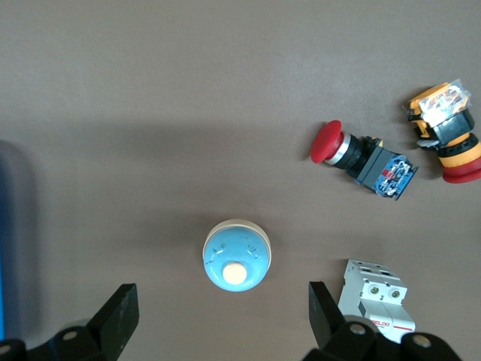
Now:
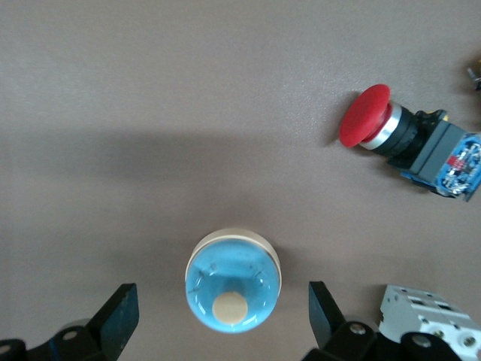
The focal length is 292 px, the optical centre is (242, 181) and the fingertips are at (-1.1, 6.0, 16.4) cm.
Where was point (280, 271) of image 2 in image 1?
[270, 249]
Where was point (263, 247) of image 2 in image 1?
[257, 232]
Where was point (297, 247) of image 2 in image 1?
[282, 231]
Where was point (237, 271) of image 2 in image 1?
[239, 249]
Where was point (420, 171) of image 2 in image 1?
[363, 180]
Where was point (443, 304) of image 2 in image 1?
[385, 272]
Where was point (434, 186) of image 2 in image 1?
[374, 190]
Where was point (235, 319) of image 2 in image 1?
[238, 281]
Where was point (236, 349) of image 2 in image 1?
[239, 306]
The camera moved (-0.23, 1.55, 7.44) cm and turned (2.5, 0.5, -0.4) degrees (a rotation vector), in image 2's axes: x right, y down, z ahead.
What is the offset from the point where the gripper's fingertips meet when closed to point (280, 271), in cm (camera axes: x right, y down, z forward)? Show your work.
In image 1: (270, 249)
Lens distortion: small
With the camera's turn undone = (270, 249) rotated by (-2.5, -0.5, 0.4) degrees = (267, 263)
Parallax in x = 267 - 280 = -13 px
Pixels from centre = 267 - 242 = 25 px
Depth = (focal length * move right - pixels from centre * move ahead) / parallax = (292 * (-0.23) - 25 * 7.44) / (-13) = (-67.16 - 186) / (-13) = -253.16 / (-13) = 19.5 cm
Right of the camera = (x - centre x) * depth / focal length = (280 - 242) * 19.5 / 292 = 2.5 cm
Down from the camera = (y - centre y) * depth / focal length = (271 - 181) * 19.5 / 292 = 6.0 cm
From the fingertips = (right, down, depth) - fingertips = (2.5, 6.0, 19.5) - (-1.1, 6.0, 16.4) = (3.6, 0.0, 3.1) cm
If I closed now, would that point be between the fingertips? no
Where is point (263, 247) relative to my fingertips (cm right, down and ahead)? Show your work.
In image 1: (257, 232)
Lens distortion: small
With the camera's turn undone = (257, 232) rotated by (-2.5, -0.5, 0.4) degrees = (254, 245)
Parallax in x = 254 - 263 = -9 px, too small to triangulate
Depth by eye ≈ 18.5 cm
Right of the camera = (x - centre x) * depth / focal length = (263 - 242) * 18.5 / 292 = 1.3 cm
Down from the camera = (y - centre y) * depth / focal length = (247 - 181) * 18.5 / 292 = 4.2 cm
From the fingertips = (right, down, depth) - fingertips = (1.3, 4.2, 18.5) - (-1.1, 6.0, 16.4) = (2.4, -1.8, 2.1) cm
If I closed now, would that point be between the fingertips? no
